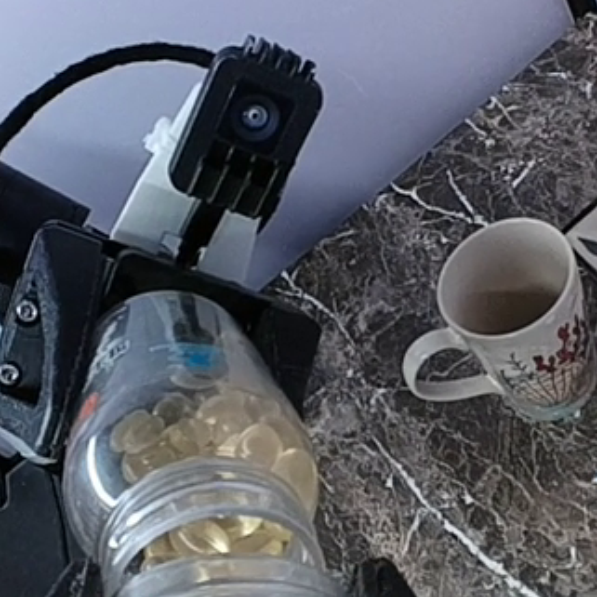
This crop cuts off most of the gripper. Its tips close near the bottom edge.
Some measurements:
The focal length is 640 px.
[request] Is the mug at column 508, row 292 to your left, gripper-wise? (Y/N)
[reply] N
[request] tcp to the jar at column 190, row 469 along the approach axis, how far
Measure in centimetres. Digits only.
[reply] 1.4
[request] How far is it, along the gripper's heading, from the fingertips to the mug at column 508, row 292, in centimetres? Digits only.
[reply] 30.0
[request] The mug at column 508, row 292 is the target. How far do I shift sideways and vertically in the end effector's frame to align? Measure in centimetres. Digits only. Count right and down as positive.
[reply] (19.1, 10.5)
